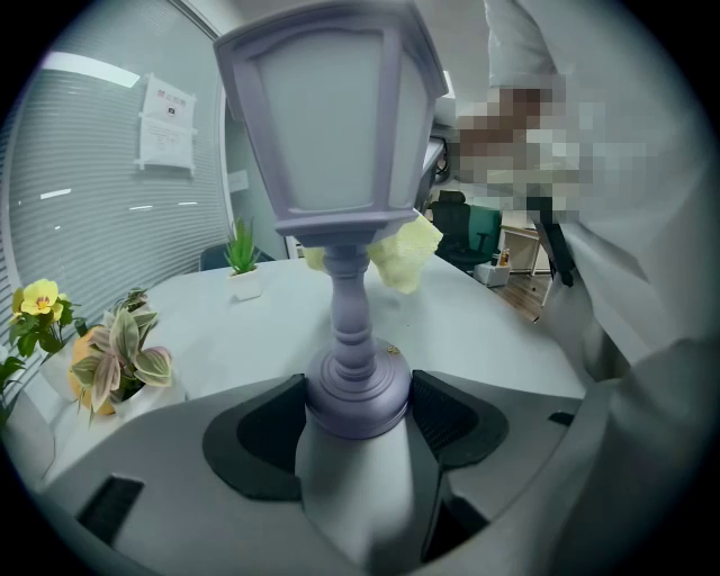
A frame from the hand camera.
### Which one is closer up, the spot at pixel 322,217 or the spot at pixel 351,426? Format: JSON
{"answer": "spot at pixel 322,217"}

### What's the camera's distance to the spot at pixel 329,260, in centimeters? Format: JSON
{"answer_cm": 6.2}

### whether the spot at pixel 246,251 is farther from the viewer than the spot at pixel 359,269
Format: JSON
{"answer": true}

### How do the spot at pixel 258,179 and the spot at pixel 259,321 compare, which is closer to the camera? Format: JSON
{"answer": "spot at pixel 259,321"}

